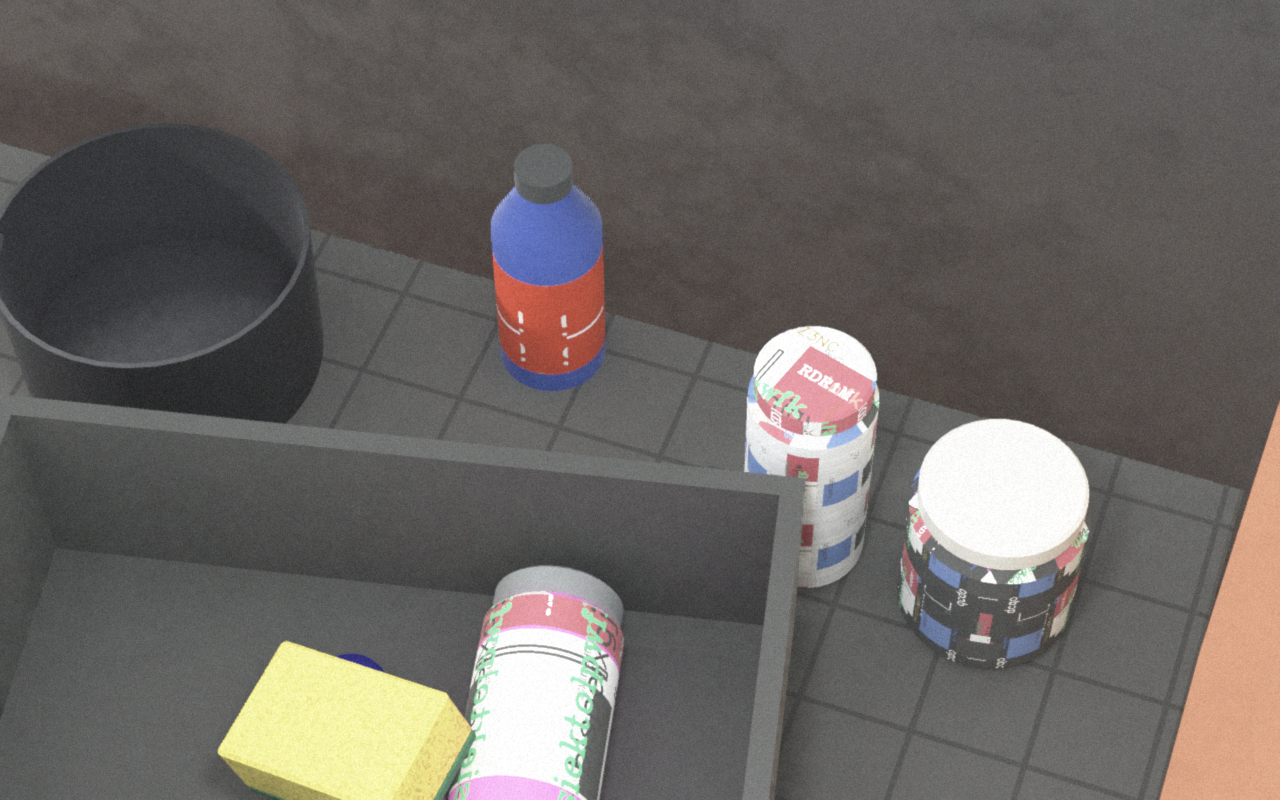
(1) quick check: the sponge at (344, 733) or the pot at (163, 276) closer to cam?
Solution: The sponge.
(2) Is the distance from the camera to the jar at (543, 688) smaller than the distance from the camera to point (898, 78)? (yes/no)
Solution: Yes.
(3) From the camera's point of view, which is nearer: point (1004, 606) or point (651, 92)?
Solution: Point (1004, 606).
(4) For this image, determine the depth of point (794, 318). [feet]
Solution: 6 ft.
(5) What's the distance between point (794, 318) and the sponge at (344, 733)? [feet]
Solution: 2 ft.
